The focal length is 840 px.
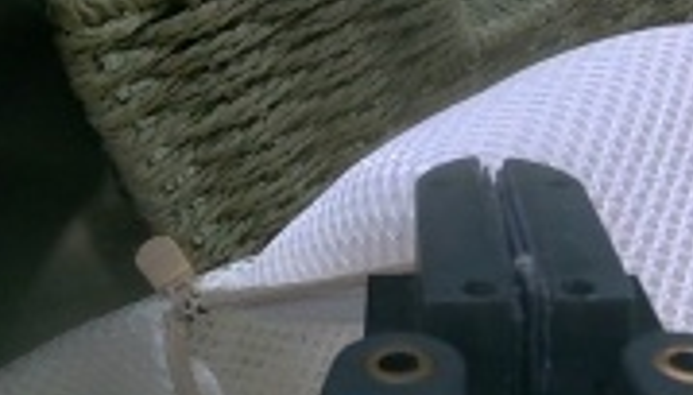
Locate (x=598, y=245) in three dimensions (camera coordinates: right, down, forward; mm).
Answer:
(26, 5, 85)

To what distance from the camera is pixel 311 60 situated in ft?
0.664

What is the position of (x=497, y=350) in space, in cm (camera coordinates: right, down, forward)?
(1.4, 1.4, 7.8)

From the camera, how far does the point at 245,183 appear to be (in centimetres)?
21.4

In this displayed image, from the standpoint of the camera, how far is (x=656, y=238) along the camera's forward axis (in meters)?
0.136

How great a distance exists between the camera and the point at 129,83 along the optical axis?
0.185 metres

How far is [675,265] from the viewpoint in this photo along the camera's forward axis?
0.441 ft

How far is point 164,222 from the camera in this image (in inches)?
8.26

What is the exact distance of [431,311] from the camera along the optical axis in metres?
0.078

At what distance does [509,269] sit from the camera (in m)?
0.084

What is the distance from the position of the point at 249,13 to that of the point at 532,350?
0.128 meters

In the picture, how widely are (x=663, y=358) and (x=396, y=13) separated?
0.149m

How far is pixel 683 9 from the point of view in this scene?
25.3 centimetres

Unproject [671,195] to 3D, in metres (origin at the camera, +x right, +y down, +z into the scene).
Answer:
(0.056, 0.000, 0.140)
